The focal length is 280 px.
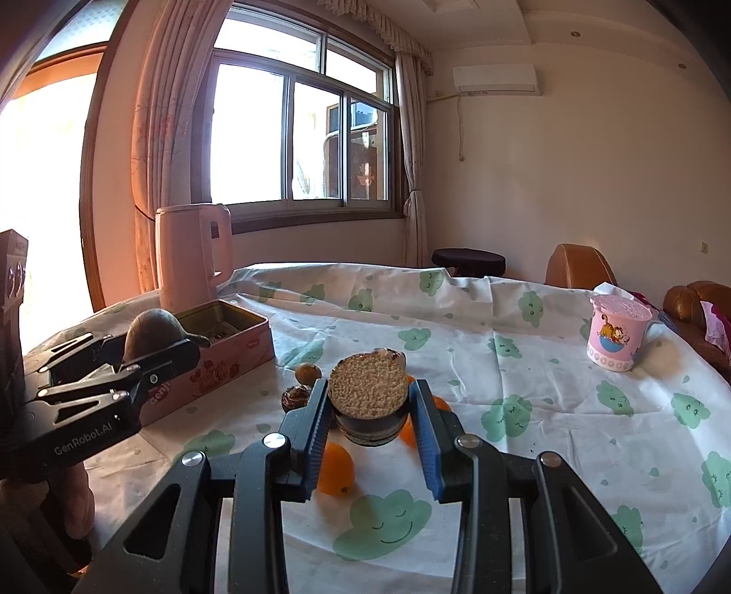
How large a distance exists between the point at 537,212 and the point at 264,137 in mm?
2127

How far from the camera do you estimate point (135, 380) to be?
98mm

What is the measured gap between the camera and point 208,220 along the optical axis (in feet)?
1.52

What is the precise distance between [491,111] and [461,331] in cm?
253.9

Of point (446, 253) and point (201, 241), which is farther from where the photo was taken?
point (446, 253)

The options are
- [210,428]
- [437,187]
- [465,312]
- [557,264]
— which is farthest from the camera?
[437,187]

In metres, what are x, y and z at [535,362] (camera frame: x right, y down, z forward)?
(0.208, 0.060, 0.302)

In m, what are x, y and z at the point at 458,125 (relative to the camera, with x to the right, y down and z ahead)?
(0.829, -1.753, 2.077)

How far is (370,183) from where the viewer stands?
2.08 metres

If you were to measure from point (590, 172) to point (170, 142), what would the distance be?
2.76 m

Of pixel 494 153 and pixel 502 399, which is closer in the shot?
pixel 502 399

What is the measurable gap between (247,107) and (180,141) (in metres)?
0.58

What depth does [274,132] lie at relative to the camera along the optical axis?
4.340 feet

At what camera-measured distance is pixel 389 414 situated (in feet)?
0.32

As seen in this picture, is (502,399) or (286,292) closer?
(502,399)

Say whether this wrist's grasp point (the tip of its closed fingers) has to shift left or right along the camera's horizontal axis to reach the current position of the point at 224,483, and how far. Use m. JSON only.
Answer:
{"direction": "left", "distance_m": 0.040}

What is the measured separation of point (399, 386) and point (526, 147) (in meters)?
2.60

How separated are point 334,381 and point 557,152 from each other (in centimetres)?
260.5

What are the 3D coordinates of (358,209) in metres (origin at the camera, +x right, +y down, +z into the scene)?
(-0.076, -0.783, 1.976)

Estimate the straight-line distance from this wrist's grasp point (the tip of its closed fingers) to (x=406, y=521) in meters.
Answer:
0.10

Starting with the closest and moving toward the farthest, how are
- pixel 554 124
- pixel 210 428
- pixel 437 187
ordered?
1. pixel 210 428
2. pixel 554 124
3. pixel 437 187

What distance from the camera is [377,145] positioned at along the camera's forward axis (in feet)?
6.82

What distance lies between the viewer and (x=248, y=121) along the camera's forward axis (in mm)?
1175

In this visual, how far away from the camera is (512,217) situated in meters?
2.09

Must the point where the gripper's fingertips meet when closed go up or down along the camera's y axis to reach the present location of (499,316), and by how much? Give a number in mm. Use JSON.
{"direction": "up", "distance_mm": 33}

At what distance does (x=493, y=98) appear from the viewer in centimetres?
178.0

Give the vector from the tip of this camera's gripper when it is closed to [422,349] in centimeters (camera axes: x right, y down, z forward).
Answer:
(6.7, 0.8, 22.0)
